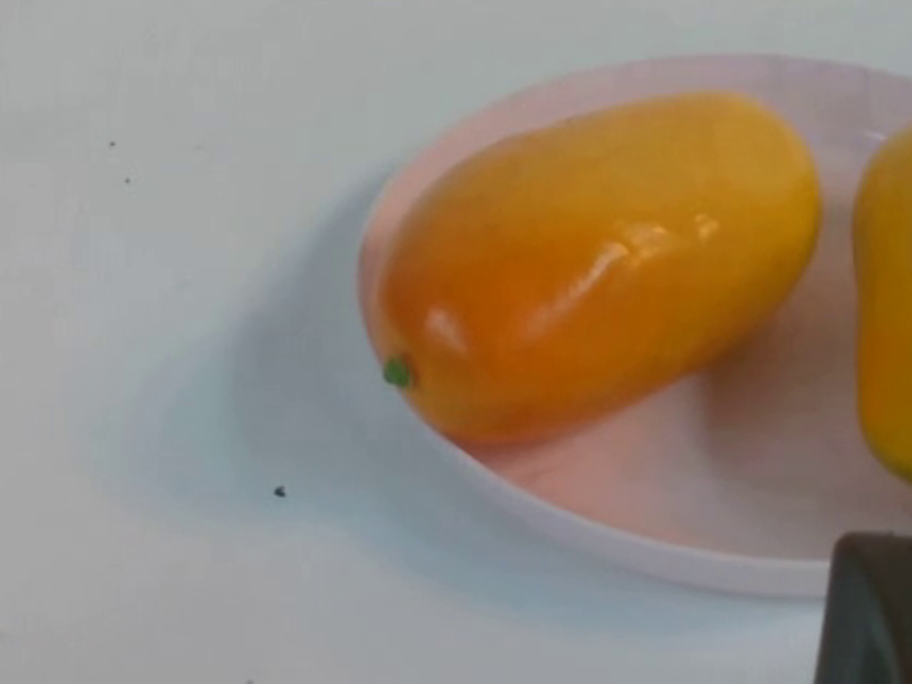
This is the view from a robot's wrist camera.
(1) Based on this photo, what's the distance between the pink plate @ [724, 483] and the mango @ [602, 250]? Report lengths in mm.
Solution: 61 mm
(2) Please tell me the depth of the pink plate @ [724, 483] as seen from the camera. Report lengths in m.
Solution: 0.283 m
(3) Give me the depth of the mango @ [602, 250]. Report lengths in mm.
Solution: 261 mm
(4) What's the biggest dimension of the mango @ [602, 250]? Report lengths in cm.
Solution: 10.3 cm
